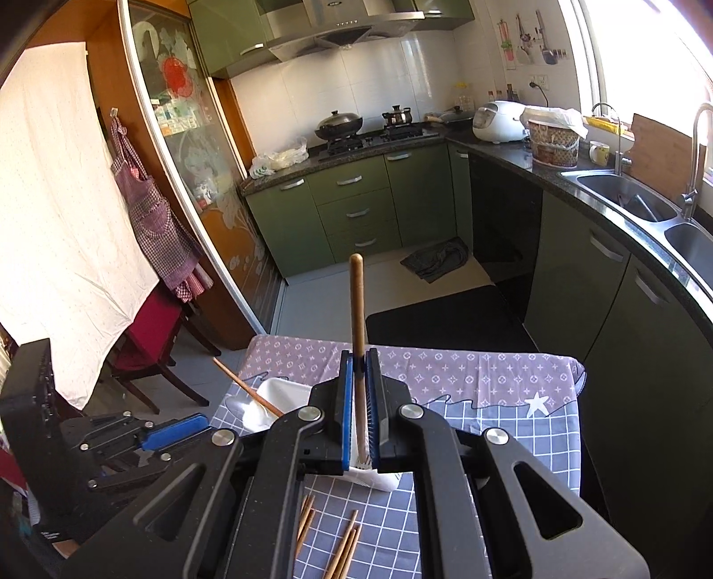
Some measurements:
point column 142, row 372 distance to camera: 1.080 meters
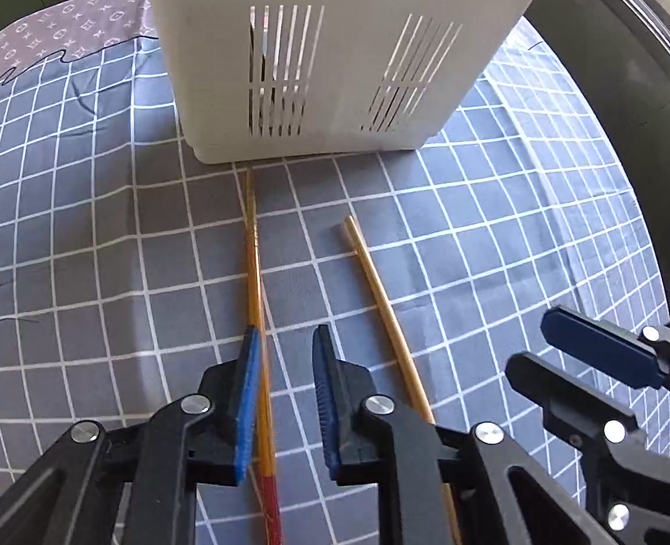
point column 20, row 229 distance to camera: 0.138 meters
